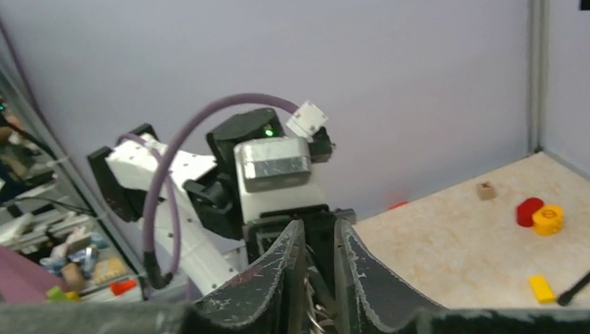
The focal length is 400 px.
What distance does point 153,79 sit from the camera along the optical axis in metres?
0.766

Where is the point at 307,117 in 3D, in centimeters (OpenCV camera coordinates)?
(0.9, -3.2, 26.2)

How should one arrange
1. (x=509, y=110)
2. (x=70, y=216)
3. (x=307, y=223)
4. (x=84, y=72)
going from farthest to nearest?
(x=70, y=216)
(x=509, y=110)
(x=84, y=72)
(x=307, y=223)

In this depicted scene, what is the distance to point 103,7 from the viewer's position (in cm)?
70.0

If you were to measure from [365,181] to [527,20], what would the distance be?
0.506m

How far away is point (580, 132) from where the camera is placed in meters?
0.827

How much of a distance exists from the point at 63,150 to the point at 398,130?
68.5 cm

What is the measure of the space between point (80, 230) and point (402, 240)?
0.977 metres

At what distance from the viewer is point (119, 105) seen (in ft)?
2.555

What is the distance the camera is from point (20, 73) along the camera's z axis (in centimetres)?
72.6

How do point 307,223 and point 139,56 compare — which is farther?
point 139,56

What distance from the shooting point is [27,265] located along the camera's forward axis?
0.963 metres

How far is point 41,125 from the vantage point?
753 mm

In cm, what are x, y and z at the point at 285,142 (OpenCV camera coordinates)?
(-0.5, -1.4, 24.4)

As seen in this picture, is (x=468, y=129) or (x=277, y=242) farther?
(x=468, y=129)

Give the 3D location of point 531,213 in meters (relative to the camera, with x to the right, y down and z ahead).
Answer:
(0.467, 0.091, 0.748)

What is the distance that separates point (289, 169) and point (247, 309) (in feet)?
0.548

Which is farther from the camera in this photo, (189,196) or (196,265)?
(196,265)

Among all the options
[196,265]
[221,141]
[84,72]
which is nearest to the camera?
[221,141]

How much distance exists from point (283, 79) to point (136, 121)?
29.5 cm

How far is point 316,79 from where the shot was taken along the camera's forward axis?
818mm

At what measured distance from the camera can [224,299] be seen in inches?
3.10

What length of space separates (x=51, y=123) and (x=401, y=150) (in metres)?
0.717
